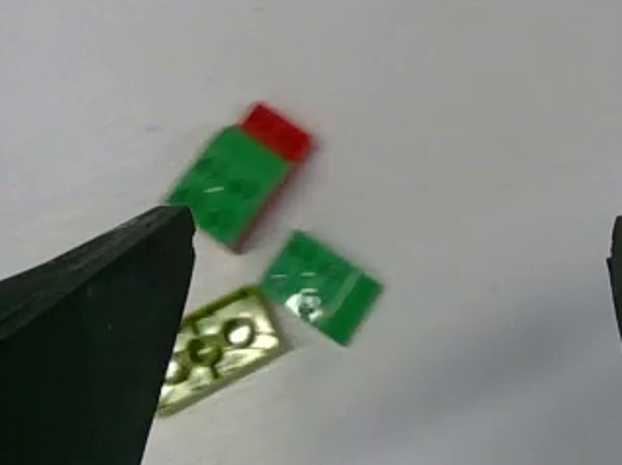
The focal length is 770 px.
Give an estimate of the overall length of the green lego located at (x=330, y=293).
From one end to the other, the green lego located at (x=330, y=293) is roughly 4.6 centimeters.
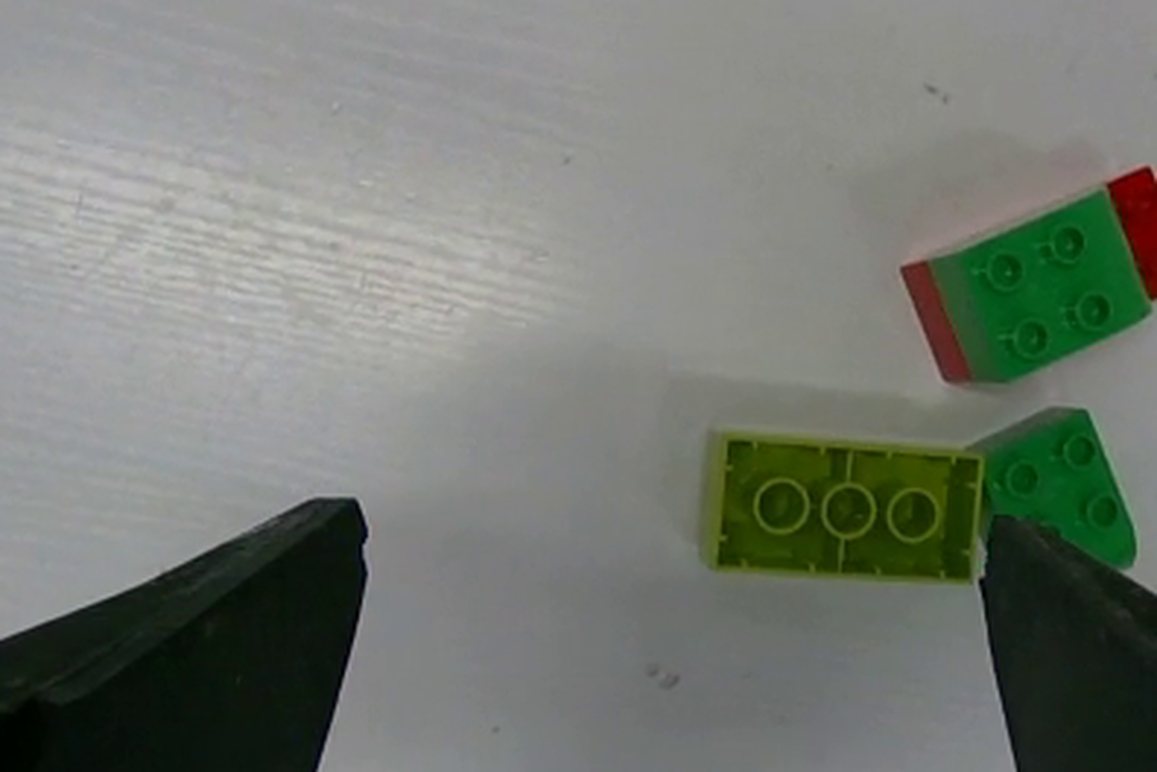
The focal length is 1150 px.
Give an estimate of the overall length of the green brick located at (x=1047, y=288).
From one end to the other, the green brick located at (x=1047, y=288) is roughly 4.4 centimeters.
